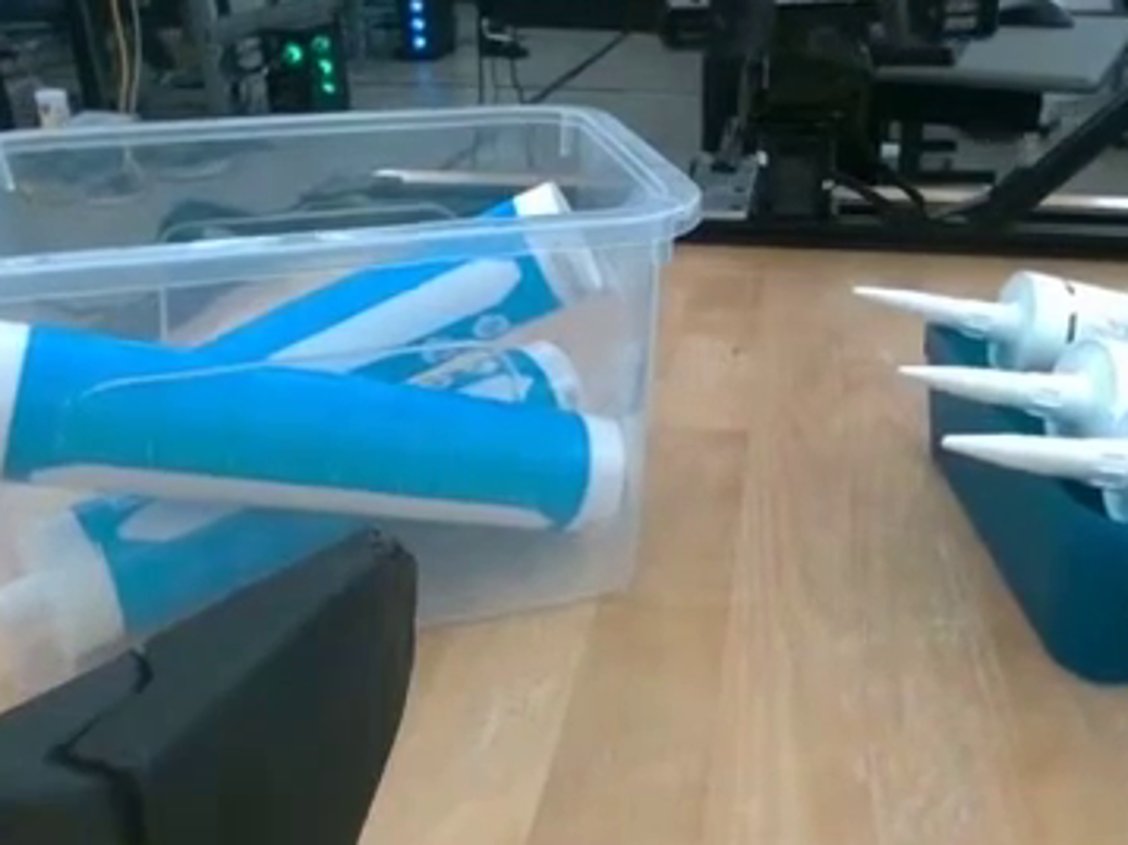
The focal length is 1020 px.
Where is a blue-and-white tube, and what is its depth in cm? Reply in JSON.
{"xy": [74, 411], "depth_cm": 28.3}
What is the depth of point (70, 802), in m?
0.055
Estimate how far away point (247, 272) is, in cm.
27.8
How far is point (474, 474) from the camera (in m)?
0.325
